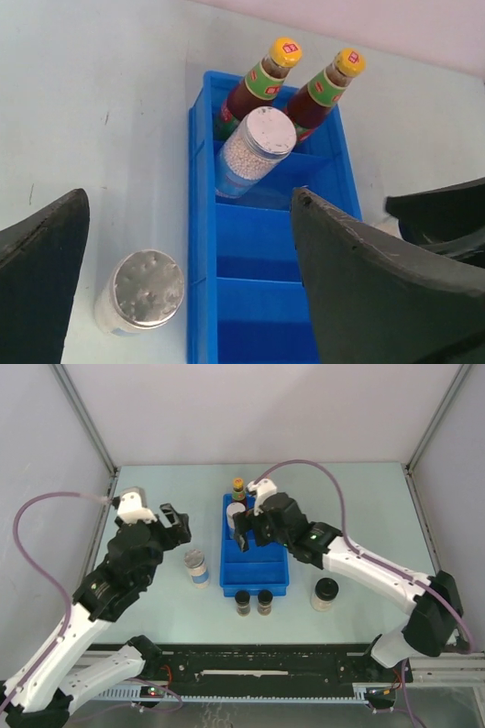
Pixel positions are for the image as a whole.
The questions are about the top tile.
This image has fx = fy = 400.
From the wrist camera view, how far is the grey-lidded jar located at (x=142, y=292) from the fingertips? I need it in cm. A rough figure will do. 18 cm
